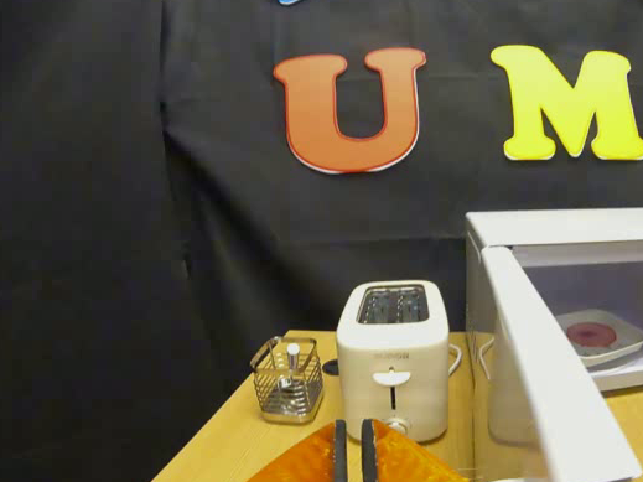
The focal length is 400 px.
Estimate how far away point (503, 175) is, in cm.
71.2
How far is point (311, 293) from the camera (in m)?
0.761
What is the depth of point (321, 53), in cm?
69.2
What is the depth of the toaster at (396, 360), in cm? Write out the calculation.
Real size ≈ 10.6 cm
Opposite edges: (338, 363), (447, 359)
Size in pixels = √((447 − 338)² + (363 − 359)²) = 109 px
Depth = focal length × real size ÷ size in pixels = 400 × 10.6 ÷ 109 = 38.9 cm
